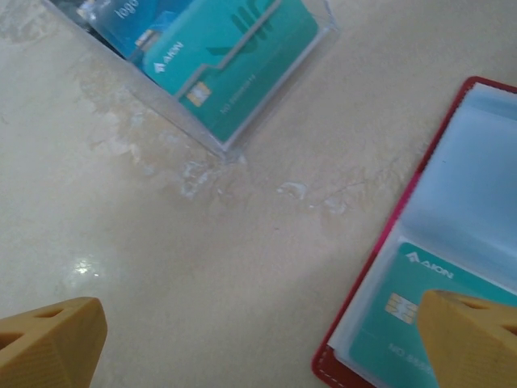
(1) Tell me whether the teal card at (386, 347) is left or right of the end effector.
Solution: right
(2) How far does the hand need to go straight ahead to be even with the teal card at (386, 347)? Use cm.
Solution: 1.6 cm
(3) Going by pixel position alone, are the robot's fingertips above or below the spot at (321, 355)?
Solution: above
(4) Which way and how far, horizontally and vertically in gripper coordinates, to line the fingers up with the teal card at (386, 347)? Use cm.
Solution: 5.1 cm to the right, 3.8 cm down
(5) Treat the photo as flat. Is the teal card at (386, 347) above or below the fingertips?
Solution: below
